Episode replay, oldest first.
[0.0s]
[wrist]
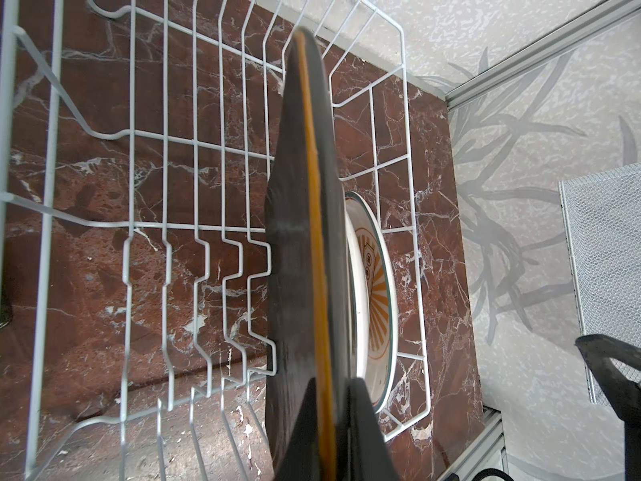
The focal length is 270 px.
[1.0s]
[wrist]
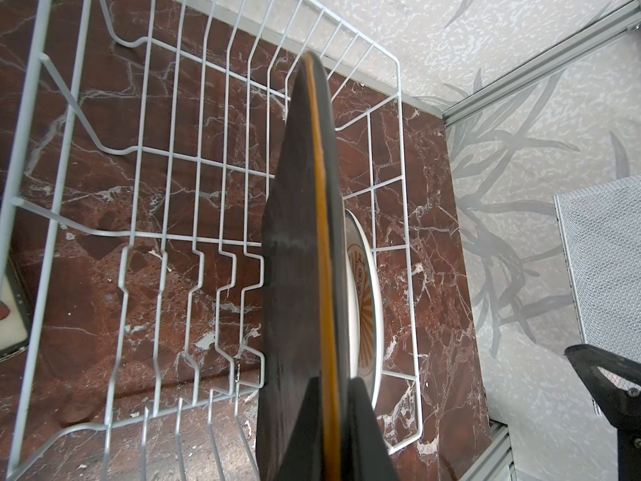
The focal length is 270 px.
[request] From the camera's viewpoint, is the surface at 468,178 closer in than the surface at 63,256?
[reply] No
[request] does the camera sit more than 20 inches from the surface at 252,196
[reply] No
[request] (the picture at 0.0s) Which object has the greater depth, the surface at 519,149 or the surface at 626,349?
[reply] surface at 519,149
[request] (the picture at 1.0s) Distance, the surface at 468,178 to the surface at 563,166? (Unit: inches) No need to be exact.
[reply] 8
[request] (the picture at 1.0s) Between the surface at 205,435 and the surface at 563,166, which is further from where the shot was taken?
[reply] surface at 563,166
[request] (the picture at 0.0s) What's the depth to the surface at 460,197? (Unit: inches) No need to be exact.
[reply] 27
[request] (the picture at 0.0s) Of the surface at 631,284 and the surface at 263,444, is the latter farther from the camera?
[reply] No
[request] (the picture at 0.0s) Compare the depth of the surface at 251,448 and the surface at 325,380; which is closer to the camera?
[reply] surface at 325,380
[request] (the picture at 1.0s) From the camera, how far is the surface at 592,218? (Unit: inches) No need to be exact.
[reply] 18
